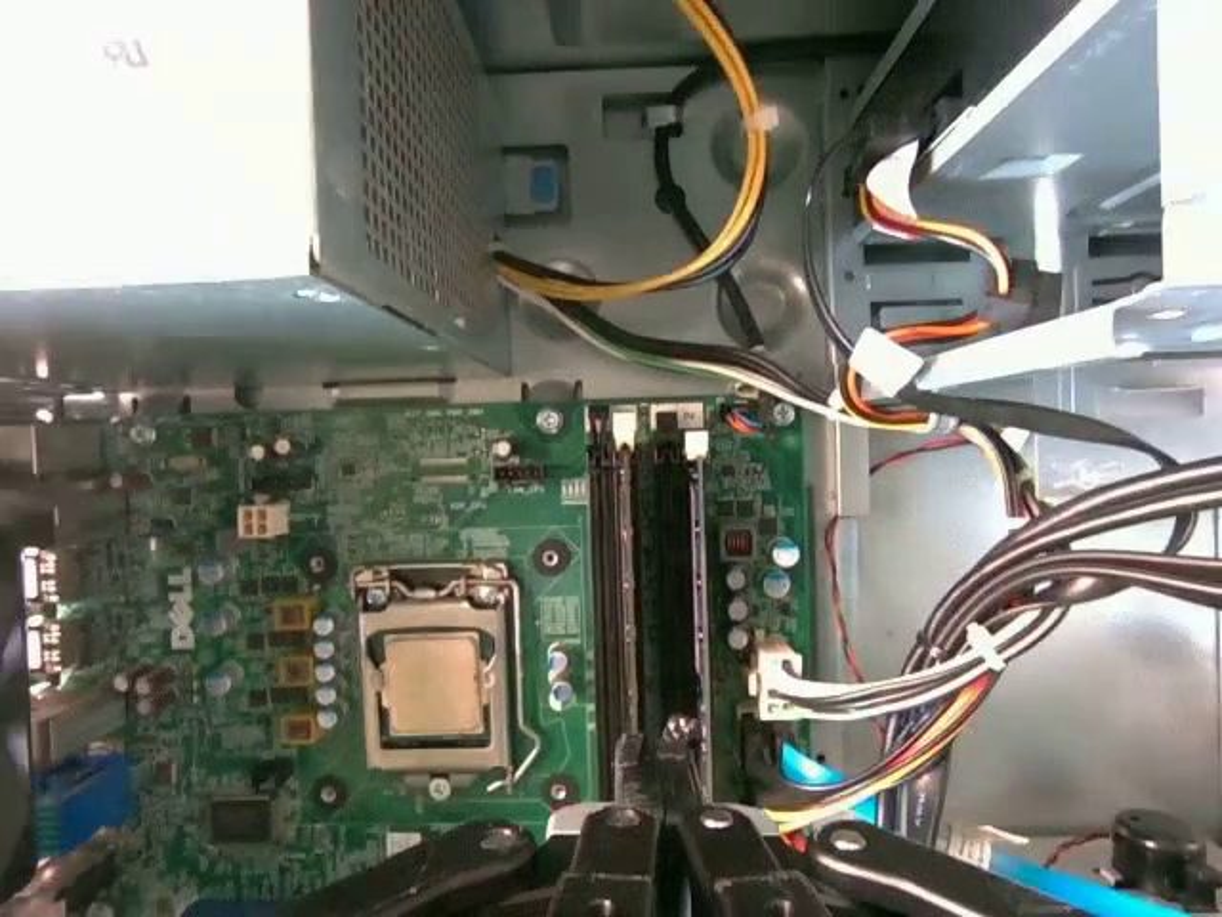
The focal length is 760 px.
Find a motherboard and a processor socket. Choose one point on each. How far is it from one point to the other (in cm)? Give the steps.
Motherboard: at (384, 625), depth ≈ 23.8 cm
Processor socket: at (434, 619), depth ≈ 23.7 cm
Gap across the image ≈ 1.6 cm
Depth gap = 23.8 - 23.7 = 0.1 cm
Straight-line distance = √(gap across the image² + depth gap²) = √(1.6² + 0.1²) = 1.6 cm
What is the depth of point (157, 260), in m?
0.10
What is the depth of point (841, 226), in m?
0.24
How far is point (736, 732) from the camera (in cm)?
22.1
